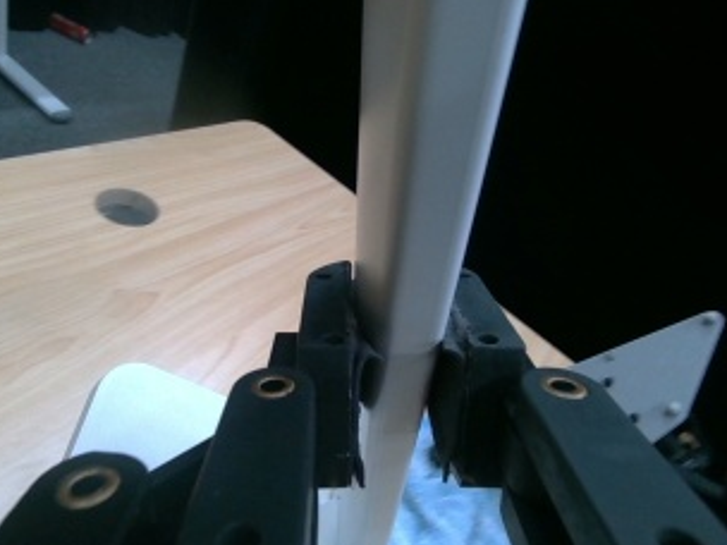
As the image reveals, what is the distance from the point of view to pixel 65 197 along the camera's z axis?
15.60 inches

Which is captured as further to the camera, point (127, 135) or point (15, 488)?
point (127, 135)

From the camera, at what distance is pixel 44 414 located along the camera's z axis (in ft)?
0.886

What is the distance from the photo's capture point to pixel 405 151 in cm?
6.3

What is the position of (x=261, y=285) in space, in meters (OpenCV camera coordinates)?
(-0.083, 0.011, 0.421)

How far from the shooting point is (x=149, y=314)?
34.9cm

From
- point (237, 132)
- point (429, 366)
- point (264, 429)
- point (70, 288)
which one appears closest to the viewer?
point (264, 429)

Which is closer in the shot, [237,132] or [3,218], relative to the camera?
[3,218]

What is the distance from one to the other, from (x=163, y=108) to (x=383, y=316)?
1.942m

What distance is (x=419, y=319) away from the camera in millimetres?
79

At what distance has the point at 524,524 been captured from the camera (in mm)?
70

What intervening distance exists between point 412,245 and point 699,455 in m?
0.255

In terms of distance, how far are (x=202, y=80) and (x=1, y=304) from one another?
1.121 meters

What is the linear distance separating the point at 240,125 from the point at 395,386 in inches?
22.65

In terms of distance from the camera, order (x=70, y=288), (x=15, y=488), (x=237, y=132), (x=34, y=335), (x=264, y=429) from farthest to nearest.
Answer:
(x=237, y=132) → (x=70, y=288) → (x=34, y=335) → (x=15, y=488) → (x=264, y=429)

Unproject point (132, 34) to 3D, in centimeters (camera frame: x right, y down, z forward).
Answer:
(-97.7, -100.7, 214.3)

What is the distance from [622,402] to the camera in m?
0.250

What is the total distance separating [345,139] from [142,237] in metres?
0.791

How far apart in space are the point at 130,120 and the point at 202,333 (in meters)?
1.527

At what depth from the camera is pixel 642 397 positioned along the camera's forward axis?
0.811ft

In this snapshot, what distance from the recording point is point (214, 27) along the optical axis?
1.218 m

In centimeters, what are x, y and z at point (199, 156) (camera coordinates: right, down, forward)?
(-16.8, -11.8, 52.3)

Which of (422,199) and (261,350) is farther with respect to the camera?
(261,350)
